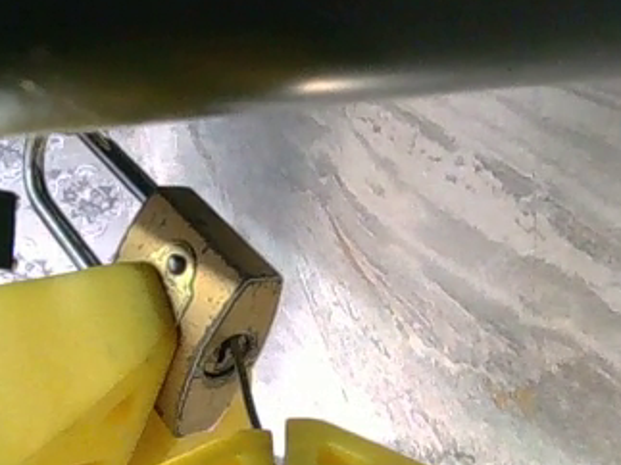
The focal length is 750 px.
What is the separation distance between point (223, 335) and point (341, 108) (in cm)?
7.1

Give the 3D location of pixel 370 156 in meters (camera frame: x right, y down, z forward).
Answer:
(0.012, -0.016, 0.153)

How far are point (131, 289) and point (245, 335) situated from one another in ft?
0.059

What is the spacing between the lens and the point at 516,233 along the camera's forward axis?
10.9cm

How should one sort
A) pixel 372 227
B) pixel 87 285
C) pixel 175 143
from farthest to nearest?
pixel 175 143 > pixel 372 227 > pixel 87 285

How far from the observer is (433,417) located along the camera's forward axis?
143mm

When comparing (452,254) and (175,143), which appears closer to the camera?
(452,254)

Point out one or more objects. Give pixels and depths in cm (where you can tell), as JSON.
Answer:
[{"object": "key", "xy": [245, 377]}, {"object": "small brass padlock", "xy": [208, 294], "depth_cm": 10.6}]

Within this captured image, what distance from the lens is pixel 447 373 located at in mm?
135

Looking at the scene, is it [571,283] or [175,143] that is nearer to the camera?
[571,283]

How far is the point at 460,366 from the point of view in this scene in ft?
0.428

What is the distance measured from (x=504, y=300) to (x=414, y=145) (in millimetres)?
34

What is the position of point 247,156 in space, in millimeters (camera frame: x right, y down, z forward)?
(-21, -25, 243)

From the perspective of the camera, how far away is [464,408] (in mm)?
131

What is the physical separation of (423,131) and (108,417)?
0.069 meters

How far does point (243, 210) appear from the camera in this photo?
0.259m

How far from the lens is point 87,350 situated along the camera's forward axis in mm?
105

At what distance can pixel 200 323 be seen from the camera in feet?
0.350
